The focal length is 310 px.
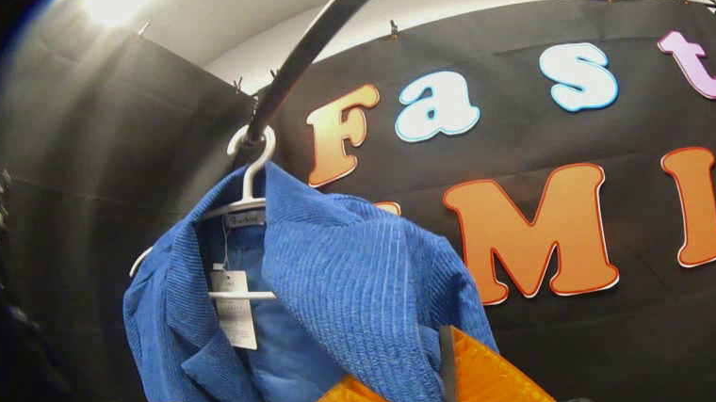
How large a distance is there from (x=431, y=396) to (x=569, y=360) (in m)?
0.67

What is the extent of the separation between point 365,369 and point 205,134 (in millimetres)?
1217

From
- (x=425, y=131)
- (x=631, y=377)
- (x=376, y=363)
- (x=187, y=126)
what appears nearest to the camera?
(x=376, y=363)

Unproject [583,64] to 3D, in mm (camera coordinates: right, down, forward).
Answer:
(590, -439, 579)

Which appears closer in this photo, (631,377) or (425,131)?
(631,377)

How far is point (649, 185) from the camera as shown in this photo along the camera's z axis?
439 millimetres

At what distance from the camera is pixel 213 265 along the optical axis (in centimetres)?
32.7

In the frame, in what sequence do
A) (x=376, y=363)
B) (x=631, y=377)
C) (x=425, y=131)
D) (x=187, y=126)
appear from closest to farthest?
(x=376, y=363)
(x=631, y=377)
(x=425, y=131)
(x=187, y=126)

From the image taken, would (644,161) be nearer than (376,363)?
No

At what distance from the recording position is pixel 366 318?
0.11 meters

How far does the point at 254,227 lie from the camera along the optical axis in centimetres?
33.4

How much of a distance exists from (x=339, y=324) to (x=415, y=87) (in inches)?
36.29

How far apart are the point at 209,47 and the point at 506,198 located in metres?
2.94

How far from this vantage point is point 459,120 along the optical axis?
771 millimetres

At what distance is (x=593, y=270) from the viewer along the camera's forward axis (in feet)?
1.59

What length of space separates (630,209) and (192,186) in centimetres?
130.9

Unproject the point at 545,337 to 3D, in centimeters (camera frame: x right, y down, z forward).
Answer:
(39.5, 35.1, 51.1)

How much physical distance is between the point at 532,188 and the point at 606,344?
457 millimetres

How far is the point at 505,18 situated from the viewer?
756 mm

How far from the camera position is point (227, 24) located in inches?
80.23

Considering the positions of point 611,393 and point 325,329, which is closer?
point 325,329

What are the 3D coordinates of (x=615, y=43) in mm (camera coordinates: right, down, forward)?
(703, -536, 520)

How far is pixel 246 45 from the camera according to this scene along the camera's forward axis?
2331mm
